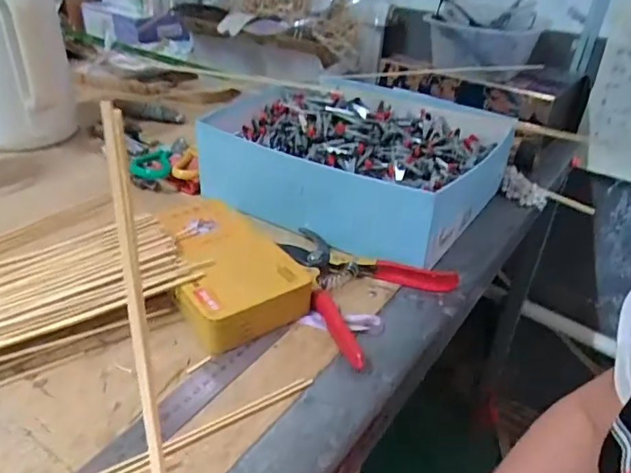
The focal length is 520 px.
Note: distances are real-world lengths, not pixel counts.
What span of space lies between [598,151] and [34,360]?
2.922ft

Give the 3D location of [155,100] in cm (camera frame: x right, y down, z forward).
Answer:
(-29.7, -25.2, 96.9)

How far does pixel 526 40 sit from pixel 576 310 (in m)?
0.557

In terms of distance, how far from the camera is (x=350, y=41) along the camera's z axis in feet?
3.247

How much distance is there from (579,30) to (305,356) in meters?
0.781

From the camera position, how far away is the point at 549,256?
3.308 feet

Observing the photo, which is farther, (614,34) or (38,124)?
(614,34)

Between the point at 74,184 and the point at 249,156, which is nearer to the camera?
the point at 249,156

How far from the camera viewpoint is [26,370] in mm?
407

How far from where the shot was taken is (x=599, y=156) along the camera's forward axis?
0.900 m

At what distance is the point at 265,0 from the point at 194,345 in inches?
28.71

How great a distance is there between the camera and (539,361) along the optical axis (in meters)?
1.053

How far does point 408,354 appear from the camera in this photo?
0.445 metres

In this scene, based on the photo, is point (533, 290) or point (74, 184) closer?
point (74, 184)

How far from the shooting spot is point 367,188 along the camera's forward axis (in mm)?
497

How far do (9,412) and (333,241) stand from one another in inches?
12.80

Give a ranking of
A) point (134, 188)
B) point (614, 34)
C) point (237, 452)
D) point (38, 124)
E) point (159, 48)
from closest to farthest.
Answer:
point (237, 452)
point (134, 188)
point (38, 124)
point (614, 34)
point (159, 48)

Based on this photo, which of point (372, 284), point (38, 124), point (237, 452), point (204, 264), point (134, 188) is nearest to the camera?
point (237, 452)

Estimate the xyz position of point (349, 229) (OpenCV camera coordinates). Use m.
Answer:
(0.035, -0.007, 0.535)

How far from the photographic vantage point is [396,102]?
0.754 meters

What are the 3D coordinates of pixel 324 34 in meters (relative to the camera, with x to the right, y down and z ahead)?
(0.017, -0.381, 0.991)

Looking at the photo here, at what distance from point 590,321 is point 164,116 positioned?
36.00 inches

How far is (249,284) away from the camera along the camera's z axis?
45.1 cm
